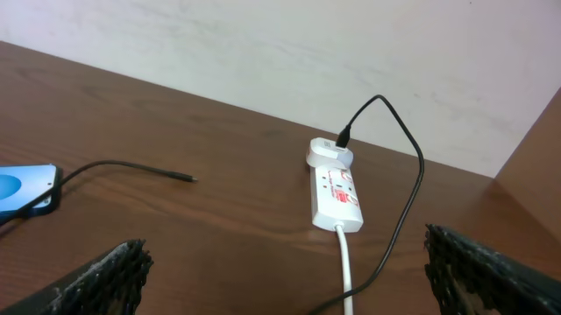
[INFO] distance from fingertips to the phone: 317 mm
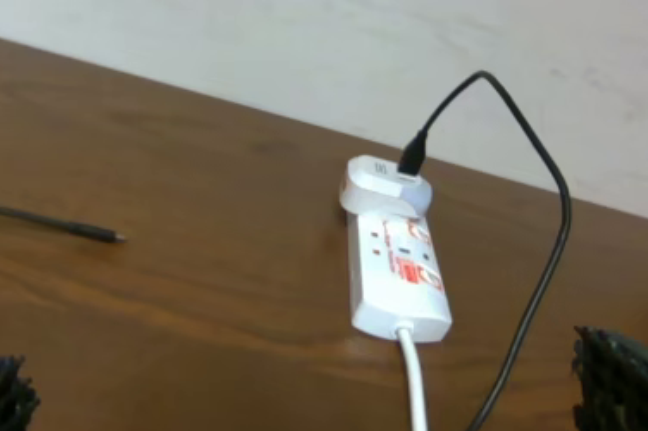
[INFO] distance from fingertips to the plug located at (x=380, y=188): 348 mm
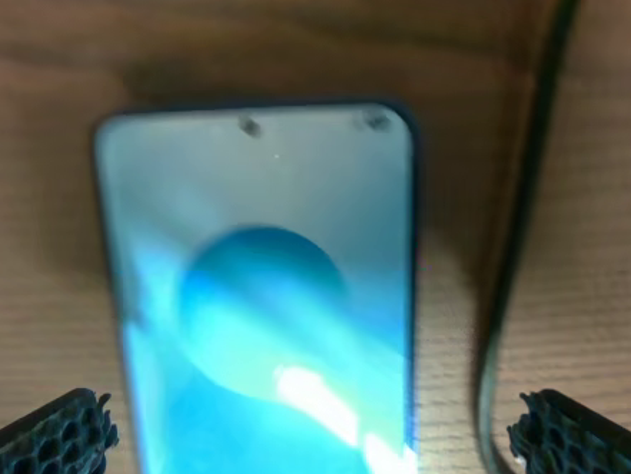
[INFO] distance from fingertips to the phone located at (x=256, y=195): 51 mm
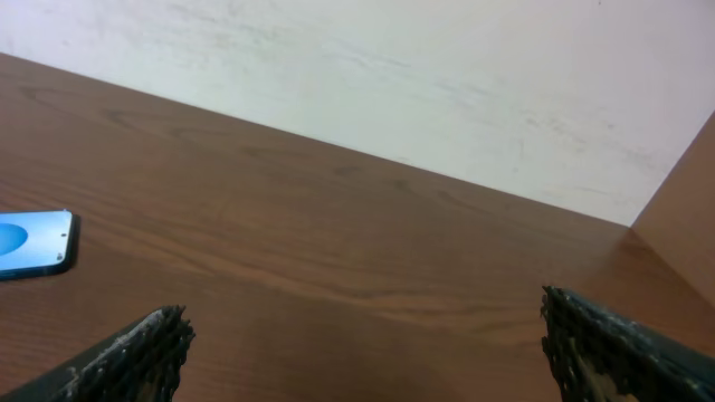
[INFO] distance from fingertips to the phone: 311 mm
